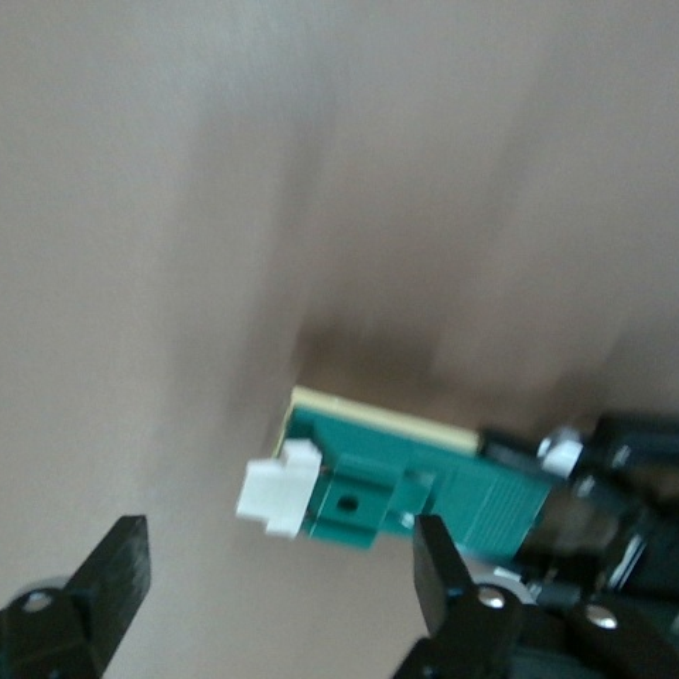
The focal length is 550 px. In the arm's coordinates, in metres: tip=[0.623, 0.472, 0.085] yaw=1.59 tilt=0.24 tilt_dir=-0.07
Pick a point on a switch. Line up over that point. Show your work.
Switch: pixel (398, 490)
Where the gripper would land: (289, 445)
Offset right in the image: about 0.045 m
Offset up in the image: about -0.028 m
Image right, in the arm's axes = (cos(yaw), sin(yaw)) = (cos(1.59), sin(1.59)) = (-0.019, 1.000)
Image up, in the arm's axes = (-sin(yaw), cos(yaw)) = (-1.000, -0.019)
Move = offset right * image right + offset up * image up = 0.045 * (-0.019, 1.000) + (-0.028) * (-1.000, -0.019) = (0.027, 0.046) m
Goal = tip + move = (0.623, 0.472) + (0.027, 0.046) = (0.650, 0.518) m
Distance to move = sqrt(0.027^2 + 0.046^2) = 0.053 m
Lined up to begin with (within 0.02 m)? 0.053 >= 0.02, so no
